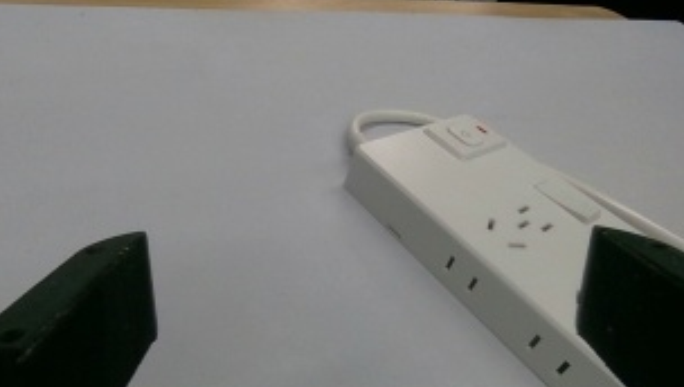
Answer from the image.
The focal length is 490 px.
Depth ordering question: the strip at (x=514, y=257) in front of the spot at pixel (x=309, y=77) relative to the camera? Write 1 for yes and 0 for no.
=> 1
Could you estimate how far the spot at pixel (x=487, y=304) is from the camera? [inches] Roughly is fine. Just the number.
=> 8
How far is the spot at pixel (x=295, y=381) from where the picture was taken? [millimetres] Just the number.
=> 158
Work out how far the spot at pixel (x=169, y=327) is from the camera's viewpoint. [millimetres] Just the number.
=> 162
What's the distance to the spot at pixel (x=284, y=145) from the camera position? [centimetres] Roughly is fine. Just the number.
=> 26
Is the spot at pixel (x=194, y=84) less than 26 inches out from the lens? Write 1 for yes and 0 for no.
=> 1
